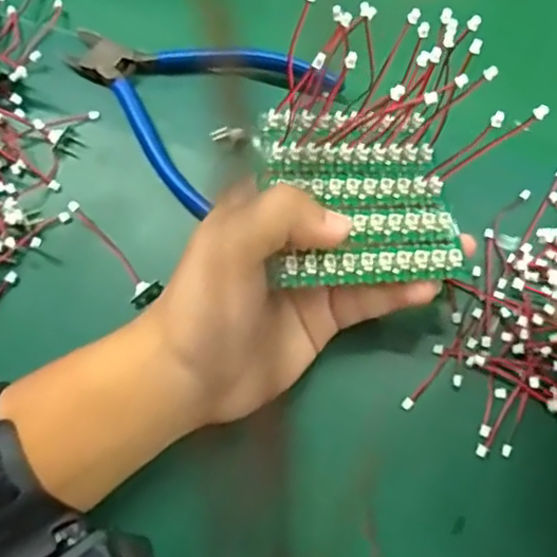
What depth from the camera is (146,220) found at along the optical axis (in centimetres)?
33.3

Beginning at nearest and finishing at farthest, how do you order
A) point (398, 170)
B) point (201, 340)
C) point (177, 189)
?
1. point (201, 340)
2. point (398, 170)
3. point (177, 189)

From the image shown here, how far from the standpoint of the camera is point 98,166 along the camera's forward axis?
1.124 feet

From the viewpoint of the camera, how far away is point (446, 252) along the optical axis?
260mm

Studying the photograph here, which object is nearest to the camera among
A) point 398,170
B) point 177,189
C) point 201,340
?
point 201,340

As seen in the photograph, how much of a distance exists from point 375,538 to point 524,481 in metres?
0.069

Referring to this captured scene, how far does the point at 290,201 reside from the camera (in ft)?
0.779

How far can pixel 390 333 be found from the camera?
30.8 centimetres

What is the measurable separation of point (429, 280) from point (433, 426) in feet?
0.244

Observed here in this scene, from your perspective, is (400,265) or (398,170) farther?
(398,170)

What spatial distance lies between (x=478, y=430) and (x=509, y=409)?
0.017m

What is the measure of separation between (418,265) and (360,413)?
0.081 meters

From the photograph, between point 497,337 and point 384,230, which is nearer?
point 384,230

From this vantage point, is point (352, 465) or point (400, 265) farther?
point (352, 465)

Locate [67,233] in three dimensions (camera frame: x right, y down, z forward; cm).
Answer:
(-10.3, -2.4, 33.8)

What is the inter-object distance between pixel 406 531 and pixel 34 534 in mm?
146

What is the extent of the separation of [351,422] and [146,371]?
10.3cm

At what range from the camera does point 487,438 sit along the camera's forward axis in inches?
11.35

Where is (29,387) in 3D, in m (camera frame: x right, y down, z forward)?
(-0.091, 0.039, 0.261)

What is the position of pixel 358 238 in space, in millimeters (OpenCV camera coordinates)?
(33, -17, 262)

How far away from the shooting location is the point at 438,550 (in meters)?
0.285

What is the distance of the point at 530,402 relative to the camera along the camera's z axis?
0.288m

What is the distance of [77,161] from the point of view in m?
0.349
